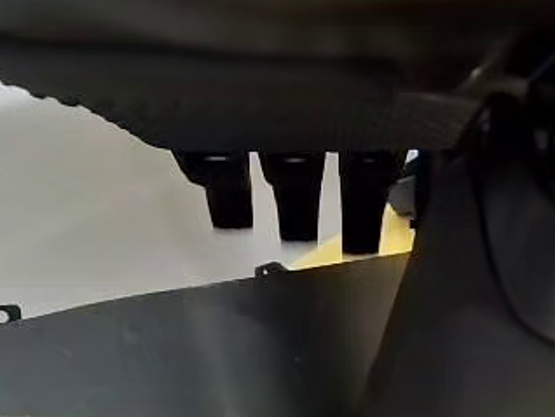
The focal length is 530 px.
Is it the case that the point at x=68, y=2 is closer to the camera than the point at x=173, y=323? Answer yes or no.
Yes
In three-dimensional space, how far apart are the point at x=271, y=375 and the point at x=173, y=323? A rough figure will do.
About 3 cm, straight-line.
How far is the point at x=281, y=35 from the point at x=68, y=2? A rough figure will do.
They're about 2 cm apart.
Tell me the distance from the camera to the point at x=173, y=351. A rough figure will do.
That's 12 cm.
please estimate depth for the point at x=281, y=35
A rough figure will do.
It's 5 cm away.
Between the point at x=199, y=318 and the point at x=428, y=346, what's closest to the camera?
I'd say the point at x=428, y=346.
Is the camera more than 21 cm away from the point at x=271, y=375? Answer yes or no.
No
